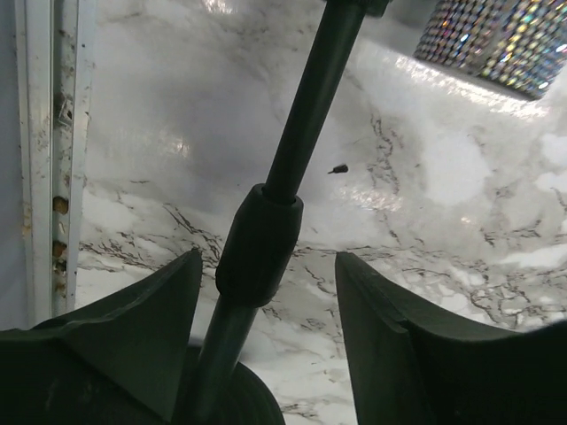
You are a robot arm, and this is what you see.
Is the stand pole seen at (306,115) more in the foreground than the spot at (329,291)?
Yes.
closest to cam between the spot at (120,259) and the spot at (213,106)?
spot at (213,106)
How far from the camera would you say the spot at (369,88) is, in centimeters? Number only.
14.3
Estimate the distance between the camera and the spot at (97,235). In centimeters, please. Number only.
17.4
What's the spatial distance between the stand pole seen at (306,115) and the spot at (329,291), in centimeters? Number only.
12.5
